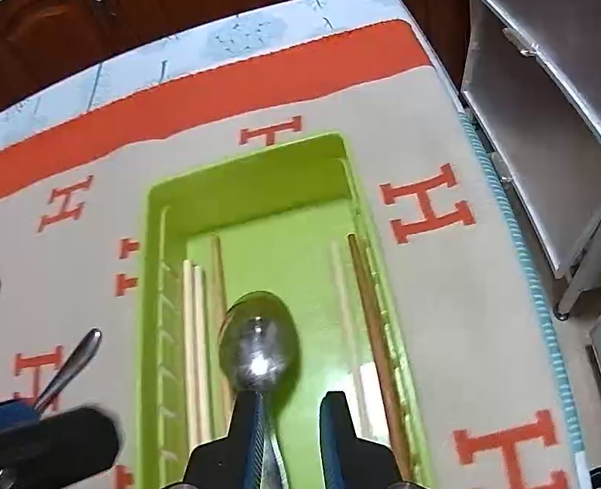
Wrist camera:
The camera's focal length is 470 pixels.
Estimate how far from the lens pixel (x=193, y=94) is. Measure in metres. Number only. 0.384
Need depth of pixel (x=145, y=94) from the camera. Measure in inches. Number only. 16.0
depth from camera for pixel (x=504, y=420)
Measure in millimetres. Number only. 182
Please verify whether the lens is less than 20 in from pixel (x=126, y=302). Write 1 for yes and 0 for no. 1
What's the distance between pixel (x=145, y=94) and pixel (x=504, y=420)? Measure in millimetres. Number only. 394
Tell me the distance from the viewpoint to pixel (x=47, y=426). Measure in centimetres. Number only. 10.3
